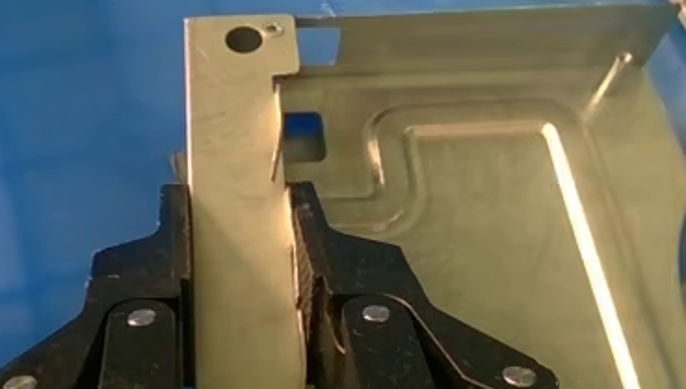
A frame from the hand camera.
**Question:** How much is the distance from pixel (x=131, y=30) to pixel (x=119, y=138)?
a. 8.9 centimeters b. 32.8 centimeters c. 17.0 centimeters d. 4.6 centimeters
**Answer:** d. 4.6 centimeters

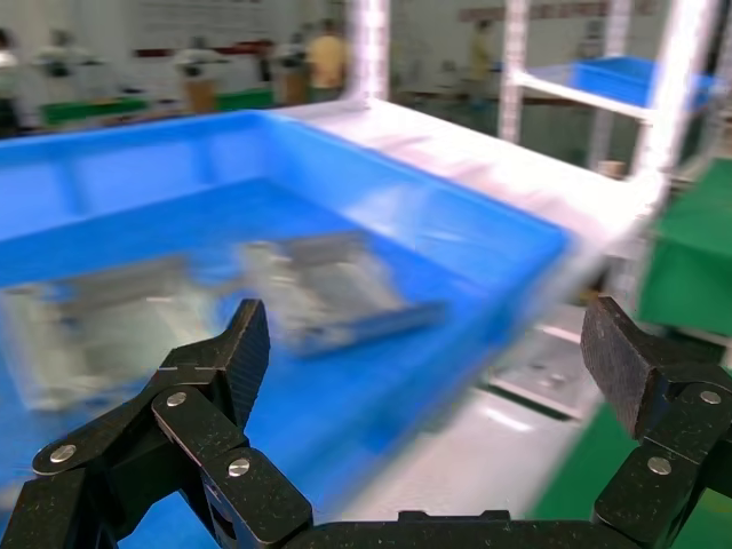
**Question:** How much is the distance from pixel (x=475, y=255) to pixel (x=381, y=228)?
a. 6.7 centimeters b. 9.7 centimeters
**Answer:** b. 9.7 centimeters

